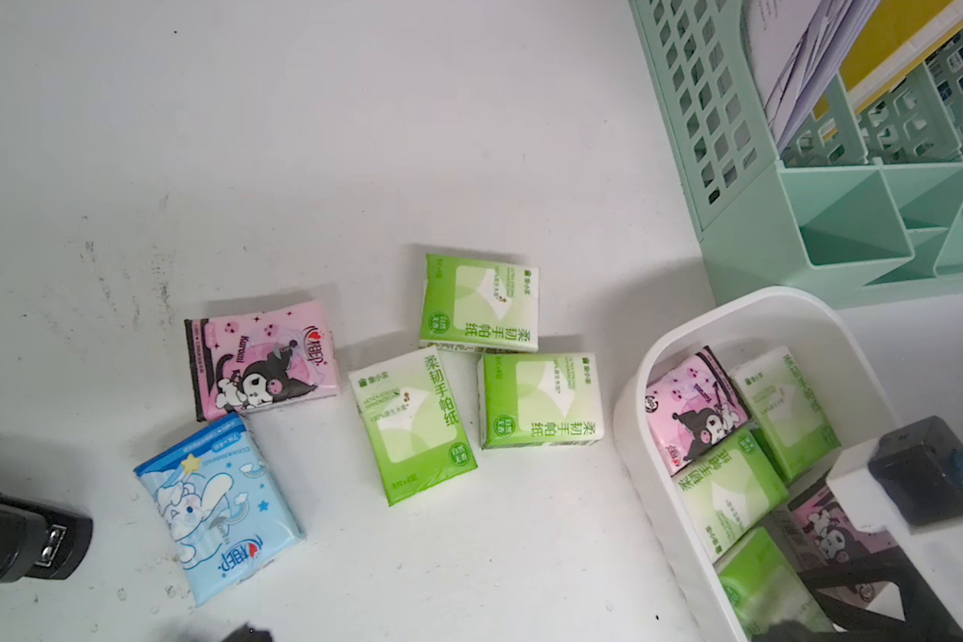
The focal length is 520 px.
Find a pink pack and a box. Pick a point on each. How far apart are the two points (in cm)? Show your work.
Pink pack: pixel (263, 358), depth ≈ 28.3 cm
Box: pixel (538, 390), depth ≈ 31.1 cm
Difference in the image plane ≈ 15.3 cm
Depth difference = 31.1 - 28.3 = 2.8 cm
Total distance = √(difference in the image plane² + depth difference²) = √(15.3² + 2.8²) = 15.6 cm
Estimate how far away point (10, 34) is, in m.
0.331
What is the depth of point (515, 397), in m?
0.308
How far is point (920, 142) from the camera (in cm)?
39.7
